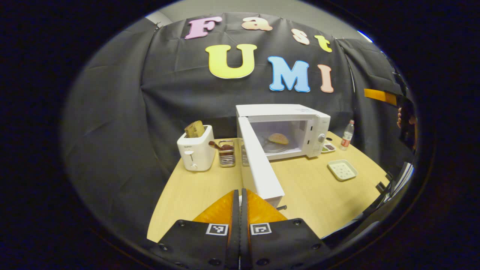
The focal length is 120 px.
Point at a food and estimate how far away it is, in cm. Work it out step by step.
Position in the image: (278, 138)
Edge pixels: (269, 136), (288, 140)
Apparent size = sqrt((288 - 269)**2 + (140 - 136)**2) = 19 px
Physical size ~ 11.2 cm
Depth = focal length * physical size / apparent size = 120 * 11.2 / 19 = 70.7 cm
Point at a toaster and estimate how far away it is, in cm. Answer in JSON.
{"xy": [195, 152], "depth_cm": 46.2}
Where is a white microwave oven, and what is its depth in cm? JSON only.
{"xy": [300, 112], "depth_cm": 49.6}
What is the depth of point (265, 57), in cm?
66.0
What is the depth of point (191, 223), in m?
0.061
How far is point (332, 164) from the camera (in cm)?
49.8
